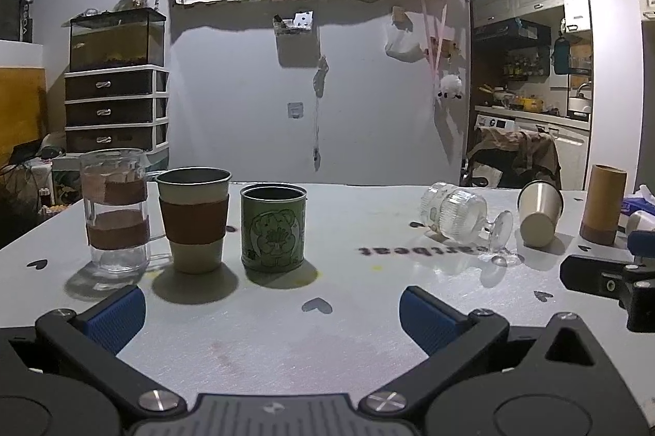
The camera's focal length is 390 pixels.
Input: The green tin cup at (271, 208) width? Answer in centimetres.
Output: 6.8 centimetres.
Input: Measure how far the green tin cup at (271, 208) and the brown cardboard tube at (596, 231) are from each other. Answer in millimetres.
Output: 520 millimetres.
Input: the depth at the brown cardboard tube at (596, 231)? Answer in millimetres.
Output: 450 millimetres.
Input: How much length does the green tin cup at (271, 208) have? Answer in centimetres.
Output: 10.5 centimetres.
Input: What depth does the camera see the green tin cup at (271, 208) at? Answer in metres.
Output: 0.397 metres.
